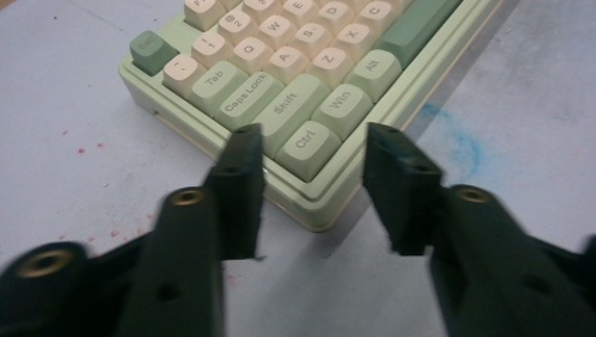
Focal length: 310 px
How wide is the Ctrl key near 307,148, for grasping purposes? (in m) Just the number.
0.022
